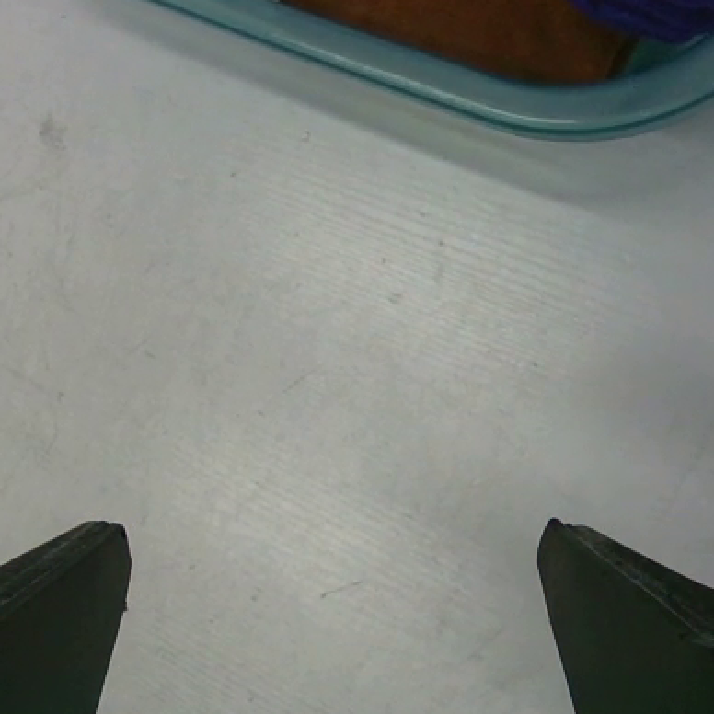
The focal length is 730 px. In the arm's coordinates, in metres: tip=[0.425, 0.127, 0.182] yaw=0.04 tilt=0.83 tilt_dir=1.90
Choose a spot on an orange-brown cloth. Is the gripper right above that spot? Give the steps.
Orange-brown cloth: pixel (532, 39)
Going straight down, the gripper lands at: (449, 447)
Offset right in the picture ≈ 0.036 m
Offset up in the picture ≈ 0.142 m
Picture right, in the arm's axes = (cos(yaw), sin(yaw)) = (cos(0.04), sin(0.04)) = (0.999, 0.040)
Picture up, in the arm's axes = (-sin(yaw), cos(yaw)) = (-0.040, 0.999)
Move = offset right × picture right + offset up × picture up = 0.036 × (0.999, 0.040) + 0.142 × (-0.040, 0.999) = (0.030, 0.143) m
Goal = tip + move = (0.425, 0.127) + (0.030, 0.143) = (0.455, 0.270) m
Distance to move = √(0.030² + 0.143²) = 0.146 m
Lined up (within 0.02 m)? 0.146 ≥ 0.02, so no
